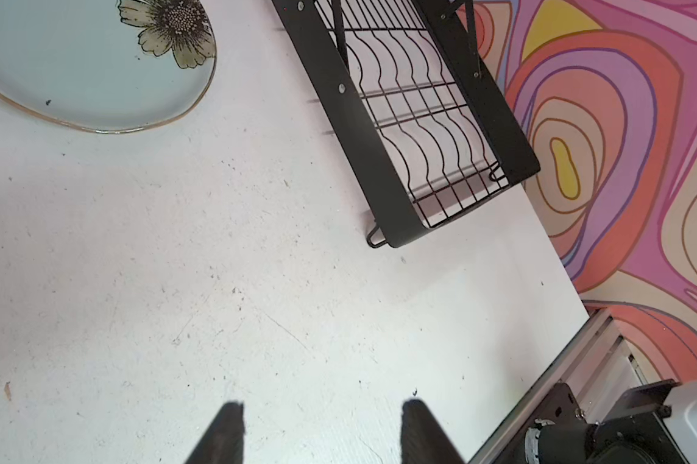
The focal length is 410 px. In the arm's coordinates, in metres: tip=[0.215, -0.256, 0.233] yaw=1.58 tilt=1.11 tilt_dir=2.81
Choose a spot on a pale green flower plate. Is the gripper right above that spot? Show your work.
Pale green flower plate: at (61, 11)
Spot straight below the gripper: (126, 442)
Error right in the picture ≈ -0.116 m
Error up in the picture ≈ 0.288 m
Picture right, in the arm's axes = (cos(yaw), sin(yaw)) = (cos(1.58), sin(1.58)) = (-0.009, 1.000)
Picture up, in the arm's axes = (-sin(yaw), cos(yaw)) = (-1.000, -0.009)
Move = error right × picture right + error up × picture up = -0.116 × (-0.009, 1.000) + 0.288 × (-1.000, -0.009) = (-0.287, -0.119) m
New position = tip + move = (0.215, -0.256) + (-0.287, -0.119) = (-0.072, -0.375) m
Distance to move = √((-0.287)² + (-0.119)²) = 0.311 m
Lined up (within 0.02 m)? 0.311 ≥ 0.02, so no
